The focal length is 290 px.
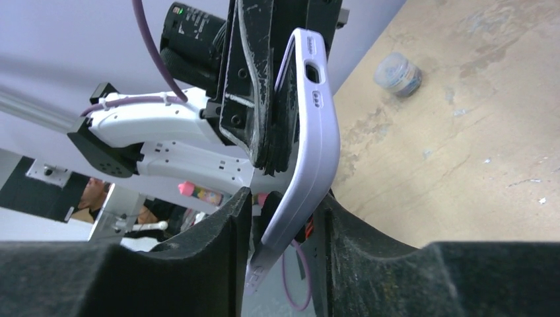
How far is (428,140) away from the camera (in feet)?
1.36

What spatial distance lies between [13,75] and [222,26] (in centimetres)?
68.0

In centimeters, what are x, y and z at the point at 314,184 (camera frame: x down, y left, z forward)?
(0.6, -0.8, 8.0)

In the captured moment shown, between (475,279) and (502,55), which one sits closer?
(475,279)

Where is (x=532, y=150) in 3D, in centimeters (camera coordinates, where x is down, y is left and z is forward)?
(-1.3, -25.9, 29.6)

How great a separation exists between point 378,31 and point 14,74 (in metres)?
0.82

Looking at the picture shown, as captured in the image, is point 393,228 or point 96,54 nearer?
point 393,228

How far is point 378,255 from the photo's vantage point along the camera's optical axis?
0.204ft

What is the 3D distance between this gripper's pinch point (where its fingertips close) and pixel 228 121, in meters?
0.07

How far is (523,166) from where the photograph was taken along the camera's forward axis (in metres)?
0.30

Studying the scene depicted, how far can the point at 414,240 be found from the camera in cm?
37.5

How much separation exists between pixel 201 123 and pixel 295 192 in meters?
0.27

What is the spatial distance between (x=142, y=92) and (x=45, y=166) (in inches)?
26.20

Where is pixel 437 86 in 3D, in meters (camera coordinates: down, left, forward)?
(-0.118, -0.234, 0.439)

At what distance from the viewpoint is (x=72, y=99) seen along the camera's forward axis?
68.1 cm

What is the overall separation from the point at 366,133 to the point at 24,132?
1029 millimetres

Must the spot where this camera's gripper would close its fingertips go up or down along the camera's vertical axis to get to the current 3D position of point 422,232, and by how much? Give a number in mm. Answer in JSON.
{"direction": "down", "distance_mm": 74}

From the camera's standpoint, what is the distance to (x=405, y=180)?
424mm

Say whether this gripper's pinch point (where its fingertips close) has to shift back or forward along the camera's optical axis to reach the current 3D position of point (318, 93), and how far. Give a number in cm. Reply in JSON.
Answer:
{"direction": "back", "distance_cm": 6.4}

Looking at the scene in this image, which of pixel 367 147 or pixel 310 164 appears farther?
pixel 367 147

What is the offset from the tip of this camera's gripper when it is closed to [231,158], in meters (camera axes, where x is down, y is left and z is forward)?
(-0.024, 0.091, 0.344)

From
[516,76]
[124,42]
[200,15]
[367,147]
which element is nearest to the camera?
[200,15]

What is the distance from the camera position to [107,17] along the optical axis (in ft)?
1.90

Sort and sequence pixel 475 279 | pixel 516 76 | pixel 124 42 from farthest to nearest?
pixel 124 42, pixel 516 76, pixel 475 279

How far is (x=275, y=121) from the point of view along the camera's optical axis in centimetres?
13.3

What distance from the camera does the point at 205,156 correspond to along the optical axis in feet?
1.57

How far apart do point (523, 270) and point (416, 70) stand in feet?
1.63
